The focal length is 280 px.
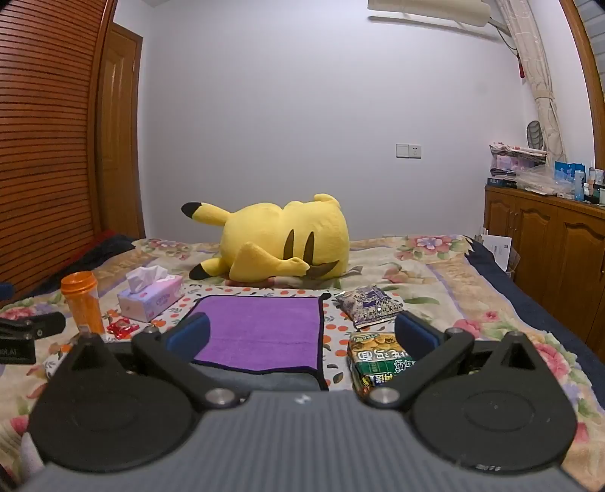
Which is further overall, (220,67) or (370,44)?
(220,67)

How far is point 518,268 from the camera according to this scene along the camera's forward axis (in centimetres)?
129.8

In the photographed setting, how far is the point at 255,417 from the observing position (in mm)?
49

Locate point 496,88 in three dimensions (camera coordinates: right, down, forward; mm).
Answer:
(1452, -1205, 1471)

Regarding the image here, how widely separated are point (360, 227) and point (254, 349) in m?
1.531

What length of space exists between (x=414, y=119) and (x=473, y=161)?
52.1 cm

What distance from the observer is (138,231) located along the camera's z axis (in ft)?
6.460

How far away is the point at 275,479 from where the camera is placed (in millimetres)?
34

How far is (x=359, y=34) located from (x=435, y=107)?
755mm

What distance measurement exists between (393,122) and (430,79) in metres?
0.460

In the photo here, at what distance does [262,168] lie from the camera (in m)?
1.857

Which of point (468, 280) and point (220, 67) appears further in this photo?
point (220, 67)

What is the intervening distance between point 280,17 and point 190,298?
6.629 feet

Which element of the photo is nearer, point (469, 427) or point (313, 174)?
point (469, 427)

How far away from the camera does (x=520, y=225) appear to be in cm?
127.1

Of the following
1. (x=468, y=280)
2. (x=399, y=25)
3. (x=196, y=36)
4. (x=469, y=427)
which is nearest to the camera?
(x=469, y=427)

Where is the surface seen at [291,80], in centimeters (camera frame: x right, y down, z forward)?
(-8.3, -115.0, 167.1)

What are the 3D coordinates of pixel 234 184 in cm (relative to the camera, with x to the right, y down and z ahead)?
(-48.9, -45.8, 190.5)

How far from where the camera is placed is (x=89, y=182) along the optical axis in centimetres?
88.9

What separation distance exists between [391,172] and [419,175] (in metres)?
0.194

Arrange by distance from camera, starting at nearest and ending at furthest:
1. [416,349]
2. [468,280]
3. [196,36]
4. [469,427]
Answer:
1. [469,427]
2. [416,349]
3. [468,280]
4. [196,36]

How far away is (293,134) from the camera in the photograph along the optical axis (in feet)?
5.816

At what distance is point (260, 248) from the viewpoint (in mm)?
729
